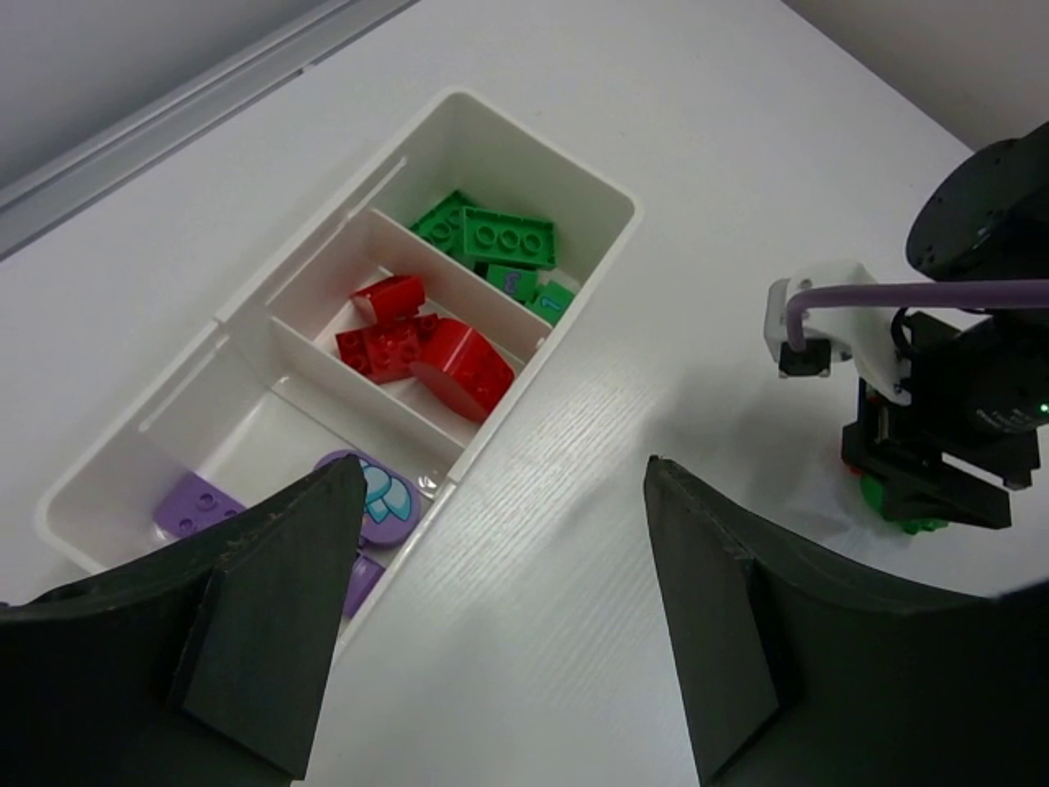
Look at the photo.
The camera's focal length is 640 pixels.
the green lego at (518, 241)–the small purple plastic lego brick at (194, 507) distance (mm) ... 242
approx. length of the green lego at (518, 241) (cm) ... 6
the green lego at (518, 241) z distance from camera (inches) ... 16
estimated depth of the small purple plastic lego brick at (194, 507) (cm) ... 34
